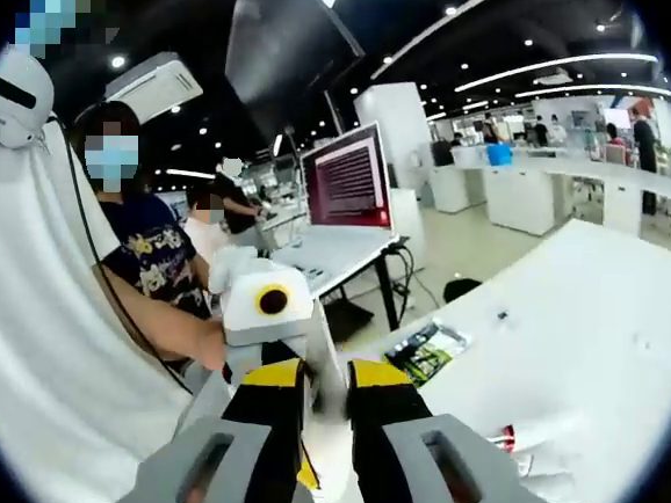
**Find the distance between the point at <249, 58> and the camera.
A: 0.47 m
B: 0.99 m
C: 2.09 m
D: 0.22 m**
A: 0.47 m

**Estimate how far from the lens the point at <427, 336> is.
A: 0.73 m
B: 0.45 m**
B: 0.45 m

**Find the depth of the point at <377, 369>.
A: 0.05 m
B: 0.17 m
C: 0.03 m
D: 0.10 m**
D: 0.10 m

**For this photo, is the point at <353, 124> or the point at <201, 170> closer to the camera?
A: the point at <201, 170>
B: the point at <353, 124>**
A: the point at <201, 170>

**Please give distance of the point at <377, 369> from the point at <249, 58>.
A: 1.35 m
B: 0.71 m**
B: 0.71 m

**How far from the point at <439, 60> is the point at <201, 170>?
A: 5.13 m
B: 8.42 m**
A: 5.13 m

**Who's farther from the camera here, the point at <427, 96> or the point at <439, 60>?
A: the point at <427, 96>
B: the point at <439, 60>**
A: the point at <427, 96>

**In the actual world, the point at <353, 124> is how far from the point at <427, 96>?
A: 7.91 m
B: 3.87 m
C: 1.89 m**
C: 1.89 m

